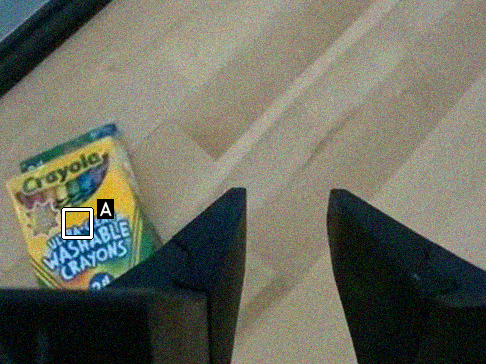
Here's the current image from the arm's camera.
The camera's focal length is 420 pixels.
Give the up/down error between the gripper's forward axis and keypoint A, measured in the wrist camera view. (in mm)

Down 78 mm

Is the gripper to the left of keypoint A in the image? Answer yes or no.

No

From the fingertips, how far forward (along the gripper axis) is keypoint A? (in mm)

121 mm

